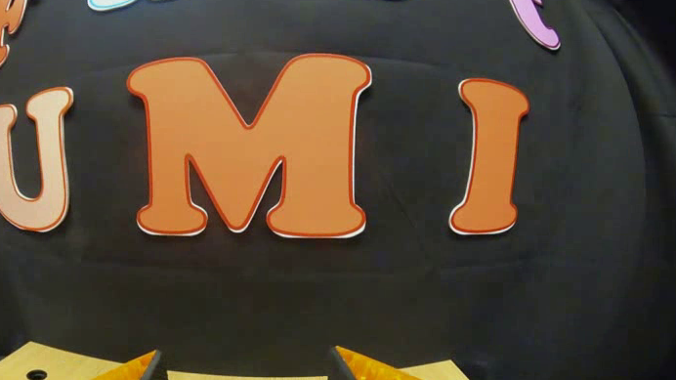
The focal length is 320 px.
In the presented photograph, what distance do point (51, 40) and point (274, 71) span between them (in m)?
0.42

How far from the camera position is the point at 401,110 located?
0.48 meters

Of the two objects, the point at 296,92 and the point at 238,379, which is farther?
the point at 238,379

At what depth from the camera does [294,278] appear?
1.586 feet

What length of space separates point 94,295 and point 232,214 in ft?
1.09

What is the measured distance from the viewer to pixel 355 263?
0.50 meters

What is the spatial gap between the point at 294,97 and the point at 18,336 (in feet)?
2.87

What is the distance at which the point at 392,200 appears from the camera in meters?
0.50

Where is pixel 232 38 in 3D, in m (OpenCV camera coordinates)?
(-0.139, -0.266, 0.406)

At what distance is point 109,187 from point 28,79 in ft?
1.00

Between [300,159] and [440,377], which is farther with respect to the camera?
[440,377]

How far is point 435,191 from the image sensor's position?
1.683 ft

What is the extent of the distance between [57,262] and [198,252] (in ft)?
0.96

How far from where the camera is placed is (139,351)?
1.480 feet

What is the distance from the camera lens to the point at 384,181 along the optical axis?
0.49 m

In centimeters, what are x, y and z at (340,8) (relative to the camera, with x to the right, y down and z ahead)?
(3.2, -33.7, 43.9)

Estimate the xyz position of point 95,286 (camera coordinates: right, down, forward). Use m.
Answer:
(-0.422, 0.195, 0.407)

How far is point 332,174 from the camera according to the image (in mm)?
463

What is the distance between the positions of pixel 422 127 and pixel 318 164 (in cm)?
18.7

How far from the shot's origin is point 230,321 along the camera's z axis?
0.48 metres

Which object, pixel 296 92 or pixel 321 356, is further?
pixel 321 356
